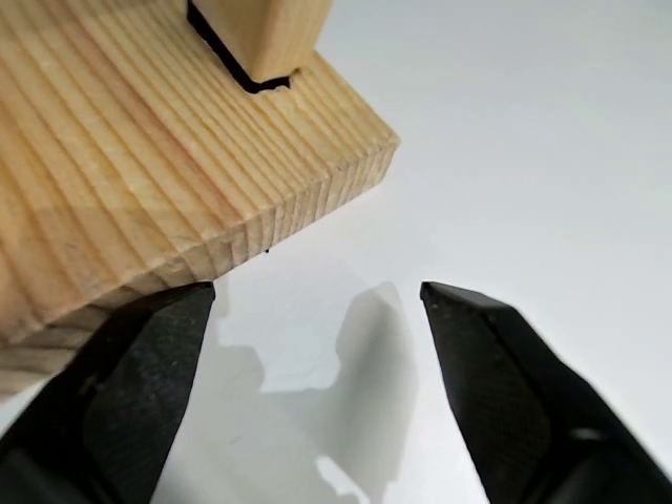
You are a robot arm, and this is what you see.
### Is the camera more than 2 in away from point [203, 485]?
yes

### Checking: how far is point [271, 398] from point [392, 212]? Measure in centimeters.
It comes to 8.7 cm.

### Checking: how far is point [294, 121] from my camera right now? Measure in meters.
Its depth is about 0.119 m.

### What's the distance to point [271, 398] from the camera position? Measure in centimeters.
It's roughly 10.2 cm from the lens.

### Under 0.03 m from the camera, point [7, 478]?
no

